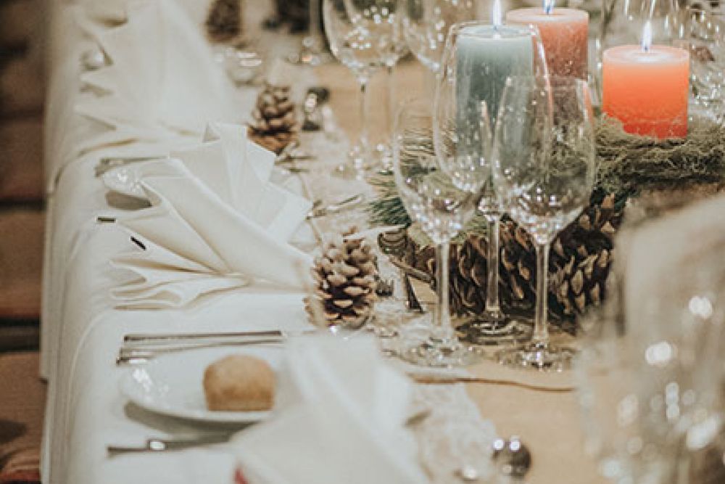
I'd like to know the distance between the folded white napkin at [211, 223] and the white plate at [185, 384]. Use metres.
The folded white napkin at [211, 223] and the white plate at [185, 384] sit about 0.262 metres from each other.
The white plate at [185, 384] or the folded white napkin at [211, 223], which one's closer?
Of the folded white napkin at [211, 223] and the white plate at [185, 384], the camera is closer to the white plate.
